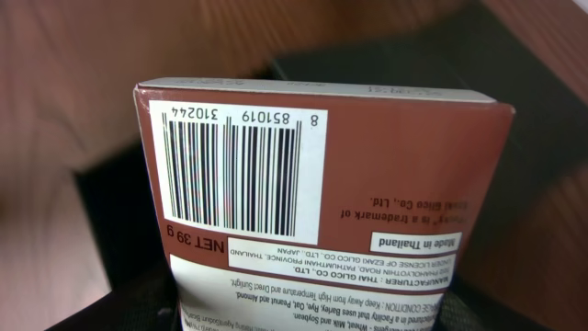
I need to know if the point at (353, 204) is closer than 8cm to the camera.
Yes.
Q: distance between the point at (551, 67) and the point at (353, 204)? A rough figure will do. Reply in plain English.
Approximately 35cm.
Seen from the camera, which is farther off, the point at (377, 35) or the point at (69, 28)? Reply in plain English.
The point at (69, 28), it's more distant.
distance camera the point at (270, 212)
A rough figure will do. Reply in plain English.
It's 7cm away.
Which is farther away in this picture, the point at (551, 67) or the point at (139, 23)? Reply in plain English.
That's the point at (139, 23).
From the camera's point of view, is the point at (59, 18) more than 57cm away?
No.
